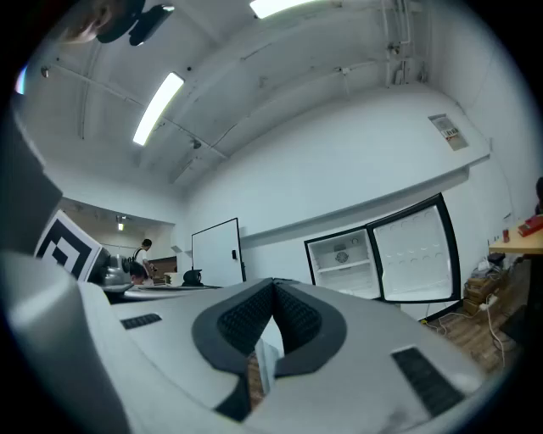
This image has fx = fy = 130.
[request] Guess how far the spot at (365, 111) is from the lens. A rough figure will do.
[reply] Roughly 1.18 meters
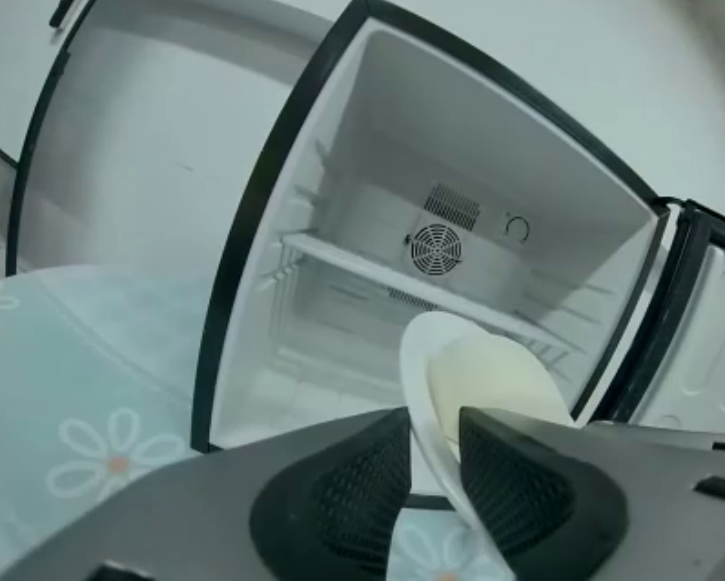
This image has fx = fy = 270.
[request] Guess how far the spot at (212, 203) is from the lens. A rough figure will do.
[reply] Roughly 0.79 meters
